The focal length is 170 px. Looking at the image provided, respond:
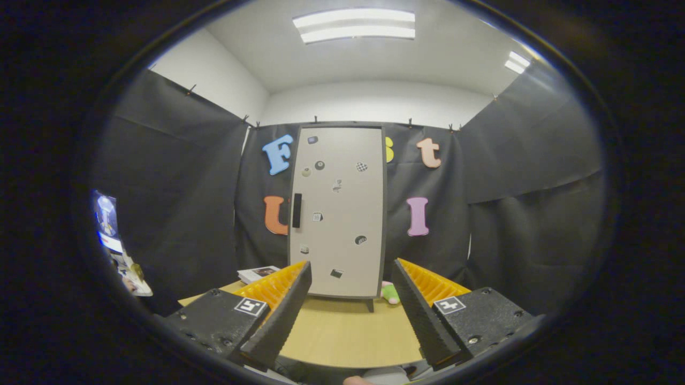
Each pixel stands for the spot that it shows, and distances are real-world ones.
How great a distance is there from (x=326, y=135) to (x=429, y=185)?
0.841m

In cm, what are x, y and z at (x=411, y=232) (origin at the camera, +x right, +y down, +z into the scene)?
(44.2, 30.6, 111.4)

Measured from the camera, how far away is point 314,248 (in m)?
0.624

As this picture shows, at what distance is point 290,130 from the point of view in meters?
1.386

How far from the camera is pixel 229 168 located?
114.5 centimetres

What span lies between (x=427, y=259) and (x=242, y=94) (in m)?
2.747

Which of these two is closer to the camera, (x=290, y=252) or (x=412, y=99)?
(x=290, y=252)

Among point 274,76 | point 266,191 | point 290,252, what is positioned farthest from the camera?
point 274,76

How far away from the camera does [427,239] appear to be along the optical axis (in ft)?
3.573

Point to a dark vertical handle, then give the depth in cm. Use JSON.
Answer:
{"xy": [296, 210], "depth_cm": 65.3}

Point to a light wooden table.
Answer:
[348, 335]

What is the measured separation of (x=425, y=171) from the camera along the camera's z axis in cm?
117.2

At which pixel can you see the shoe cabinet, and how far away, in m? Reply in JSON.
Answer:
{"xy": [338, 211], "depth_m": 0.643}

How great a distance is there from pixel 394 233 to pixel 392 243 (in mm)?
80

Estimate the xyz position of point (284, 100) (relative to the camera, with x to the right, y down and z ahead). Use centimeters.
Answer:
(-86.4, -147.3, 190.4)

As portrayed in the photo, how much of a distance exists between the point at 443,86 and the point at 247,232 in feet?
9.692

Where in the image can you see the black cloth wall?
(176,203)

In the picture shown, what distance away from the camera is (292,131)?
1.381 meters

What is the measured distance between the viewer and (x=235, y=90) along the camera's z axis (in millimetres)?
1327

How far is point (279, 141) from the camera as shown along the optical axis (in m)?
1.364

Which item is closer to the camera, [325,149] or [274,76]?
[325,149]
